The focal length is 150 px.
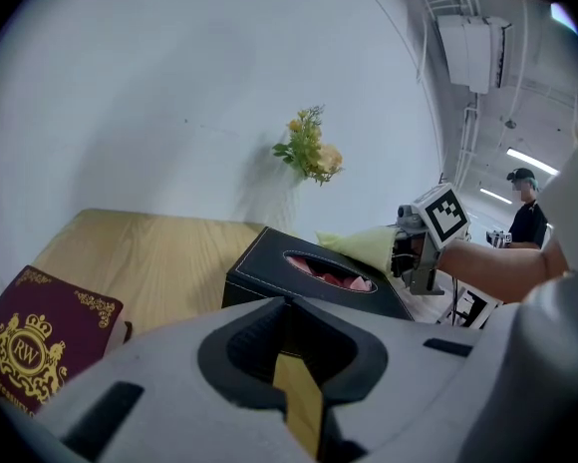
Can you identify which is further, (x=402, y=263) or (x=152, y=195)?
(x=152, y=195)

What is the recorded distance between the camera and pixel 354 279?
7.30 inches

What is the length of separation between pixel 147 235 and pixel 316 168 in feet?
1.281

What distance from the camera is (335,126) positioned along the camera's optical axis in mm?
470

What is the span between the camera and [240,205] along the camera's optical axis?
420 mm

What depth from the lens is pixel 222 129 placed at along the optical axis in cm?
30.3

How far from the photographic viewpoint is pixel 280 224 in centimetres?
37.5

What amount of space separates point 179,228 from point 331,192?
547mm

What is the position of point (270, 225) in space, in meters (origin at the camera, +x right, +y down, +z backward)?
(-0.048, -0.017, -0.388)

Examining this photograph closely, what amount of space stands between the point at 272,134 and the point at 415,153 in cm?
138.9

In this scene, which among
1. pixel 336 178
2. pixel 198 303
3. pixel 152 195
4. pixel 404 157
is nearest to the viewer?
pixel 198 303

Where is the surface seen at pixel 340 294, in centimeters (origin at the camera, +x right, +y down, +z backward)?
(5.1, 6.4, -14.2)

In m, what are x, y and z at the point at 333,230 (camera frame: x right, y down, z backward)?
(0.219, -0.007, -0.727)

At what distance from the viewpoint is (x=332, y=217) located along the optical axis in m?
0.679

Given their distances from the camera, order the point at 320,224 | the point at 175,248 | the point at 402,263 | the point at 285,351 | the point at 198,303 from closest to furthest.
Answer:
the point at 285,351, the point at 198,303, the point at 402,263, the point at 175,248, the point at 320,224

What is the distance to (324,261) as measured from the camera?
0.194 meters

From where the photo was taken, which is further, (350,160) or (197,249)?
(350,160)

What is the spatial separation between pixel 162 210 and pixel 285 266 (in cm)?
35.4

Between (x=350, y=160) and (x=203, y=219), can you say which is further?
(x=350, y=160)

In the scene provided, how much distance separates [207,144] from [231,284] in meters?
0.344

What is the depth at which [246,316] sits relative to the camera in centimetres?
7.9

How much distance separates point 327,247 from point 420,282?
0.159 metres

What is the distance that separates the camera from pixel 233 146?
0.336 meters
